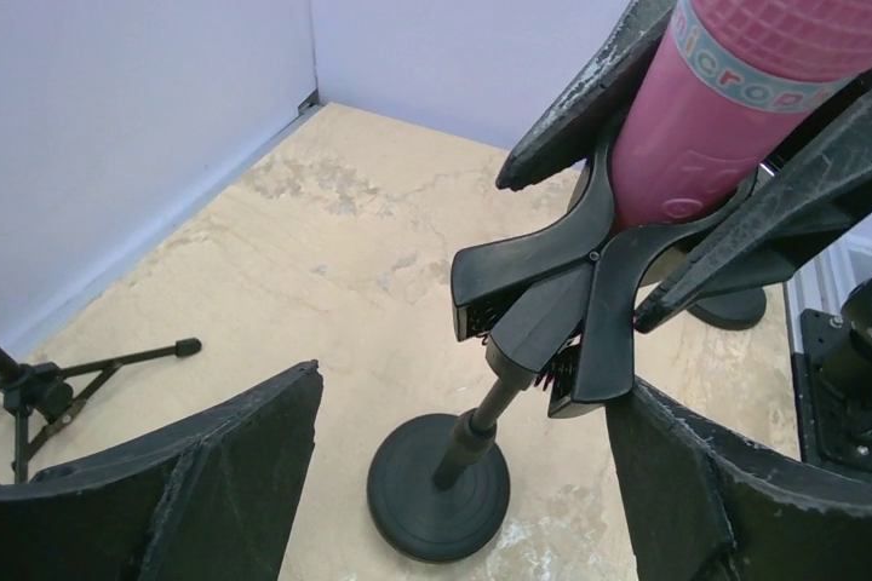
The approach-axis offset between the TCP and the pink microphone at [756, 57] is 1 cm.
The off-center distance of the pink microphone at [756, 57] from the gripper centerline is 5 cm right.
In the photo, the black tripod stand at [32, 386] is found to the left of the gripper.
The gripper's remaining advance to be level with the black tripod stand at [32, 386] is 12 cm.
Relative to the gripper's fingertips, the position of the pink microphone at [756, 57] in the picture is higher.
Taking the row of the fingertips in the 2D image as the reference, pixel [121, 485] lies below it.
